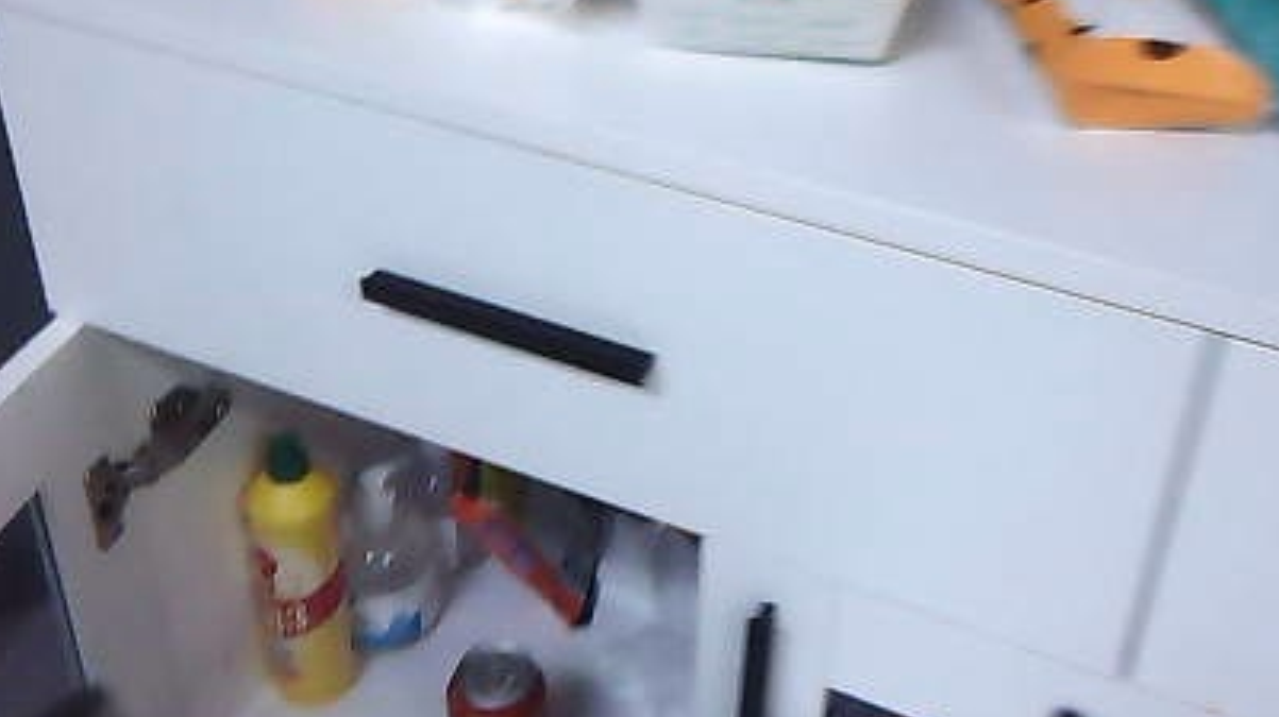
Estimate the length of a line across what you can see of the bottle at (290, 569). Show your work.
Real size ≈ 6.0 cm
Edge pixels: (253, 574), (342, 563)
Size in the image = √((342 - 253)² + (574 - 563)²) = 90 px
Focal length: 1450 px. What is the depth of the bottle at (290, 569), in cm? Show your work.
Depth = focal length · real size / size in the image = 1450 · 6.0 / 90 = 96.7 cm
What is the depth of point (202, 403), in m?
0.927
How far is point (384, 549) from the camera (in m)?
1.088
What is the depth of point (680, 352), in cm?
63.6
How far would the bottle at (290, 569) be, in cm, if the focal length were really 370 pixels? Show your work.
Depth = focal length · real size / size in the image = 370 · 6.0 / 90 = 24.7 cm
